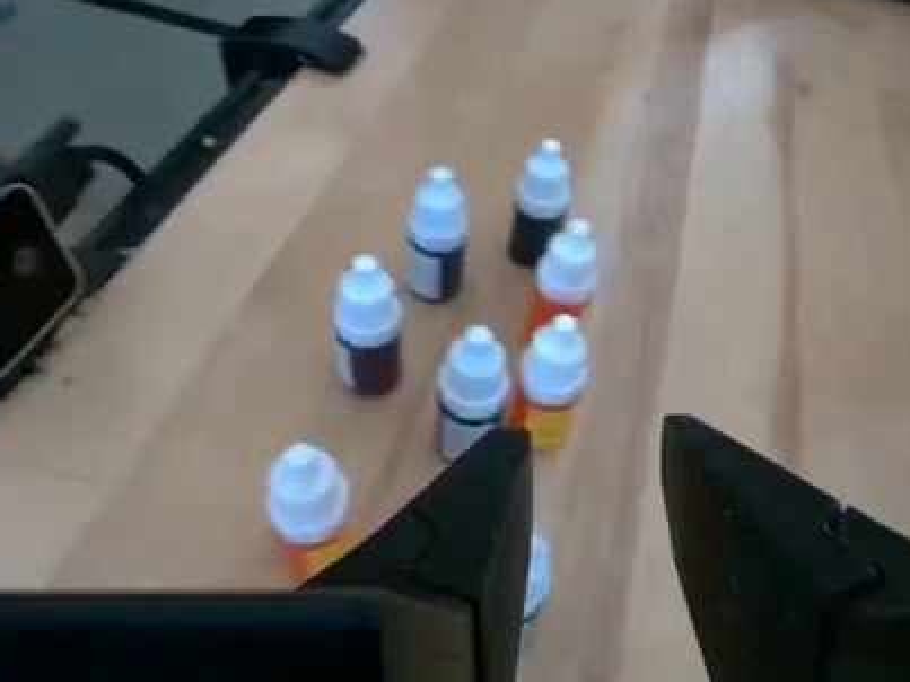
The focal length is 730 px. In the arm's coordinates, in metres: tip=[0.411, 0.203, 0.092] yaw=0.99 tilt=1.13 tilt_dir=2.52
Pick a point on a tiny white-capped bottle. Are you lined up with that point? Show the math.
Tiny white-capped bottle: pixel (556, 355)
Where the gripper would land if lowered vertically: (534, 667)
Offset right in the picture ≈ 0.002 m
Offset up in the picture ≈ 0.063 m
Picture right, in the arm's axes = (cos(yaw), sin(yaw)) = (cos(0.99), sin(0.99)) = (0.549, 0.836)
Picture up, in the arm's axes = (-sin(yaw), cos(yaw)) = (-0.836, 0.549)
Move = offset right · picture right + offset up · picture up = 0.002 · (0.549, 0.836) + 0.063 · (-0.836, 0.549) = (-0.052, 0.036) m
Target = tip + move = (0.411, 0.203) + (-0.052, 0.036) = (0.359, 0.239) m
Distance to move = √((-0.052)² + 0.036²) = 0.063 m
Lined up (within 0.02 m)? 0.063 ≥ 0.02, so no
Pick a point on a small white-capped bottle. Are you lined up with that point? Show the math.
Small white-capped bottle: pixel (366, 305)
Where the gripper would land if lowered vertically: (534, 667)
Offset right in the picture ≈ -0.050 m
Offset up in the picture ≈ 0.076 m
Picture right, in the arm's axes = (cos(yaw), sin(yaw)) = (cos(0.99), sin(0.99)) = (0.549, 0.836)
Picture up, in the arm's axes = (-sin(yaw), cos(yaw)) = (-0.836, 0.549)
Move = offset right · picture right + offset up · picture up = -0.050 · (0.549, 0.836) + 0.076 · (-0.836, 0.549) = (-0.091, 0.000) m
Target = tip + move = (0.411, 0.203) + (-0.091, 0.000) = (0.320, 0.203) m
Distance to move = √((-0.091)² + 0.000²) = 0.091 m
Lined up (within 0.02 m)? 0.091 ≥ 0.02, so no
